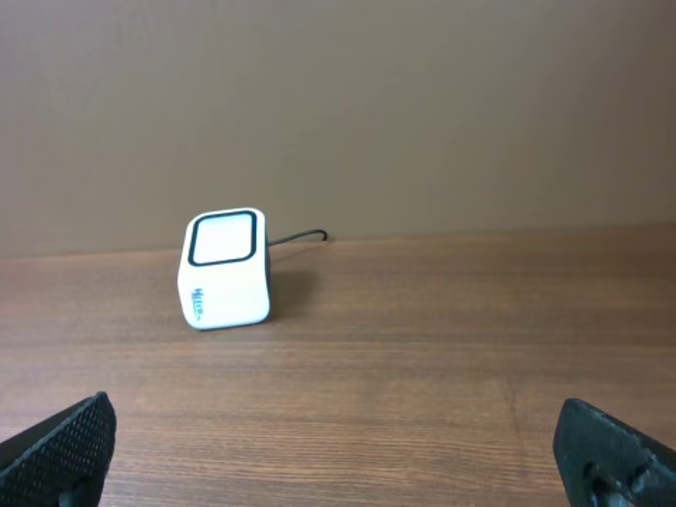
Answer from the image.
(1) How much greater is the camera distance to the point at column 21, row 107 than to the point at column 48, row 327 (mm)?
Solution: 101 mm
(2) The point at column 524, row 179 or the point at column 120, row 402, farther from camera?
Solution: the point at column 524, row 179
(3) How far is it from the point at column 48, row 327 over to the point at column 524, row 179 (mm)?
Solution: 594 mm
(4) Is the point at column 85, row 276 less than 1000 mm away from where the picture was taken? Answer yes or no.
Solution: yes
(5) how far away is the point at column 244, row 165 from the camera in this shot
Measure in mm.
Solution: 611 mm
